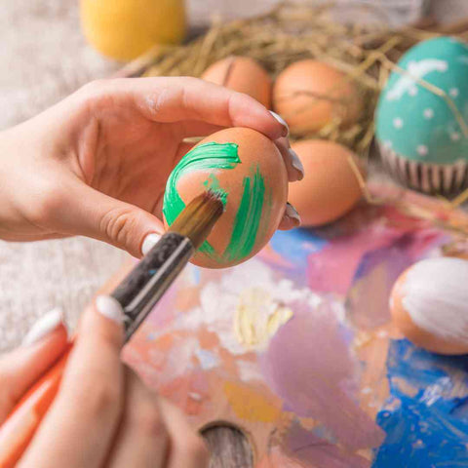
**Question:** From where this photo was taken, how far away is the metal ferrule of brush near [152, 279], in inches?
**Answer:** ~11.5 in

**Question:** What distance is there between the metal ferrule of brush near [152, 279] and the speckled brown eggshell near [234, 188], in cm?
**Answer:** ~6.3 cm

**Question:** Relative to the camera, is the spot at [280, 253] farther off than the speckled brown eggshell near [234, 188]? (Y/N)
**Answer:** Y

